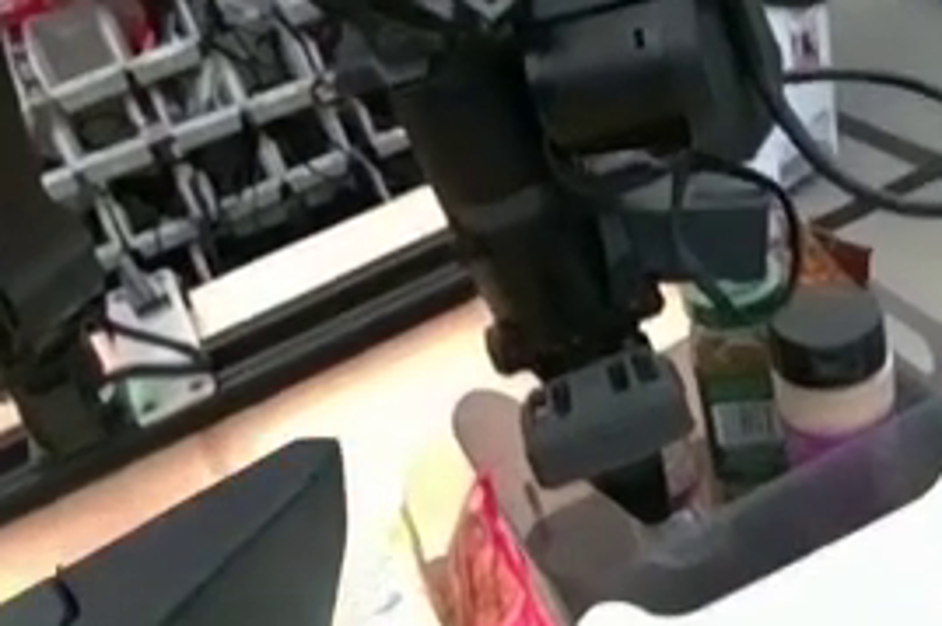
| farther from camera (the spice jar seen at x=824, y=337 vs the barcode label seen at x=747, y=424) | barcode label |
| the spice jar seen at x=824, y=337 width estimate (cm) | 4.5 |
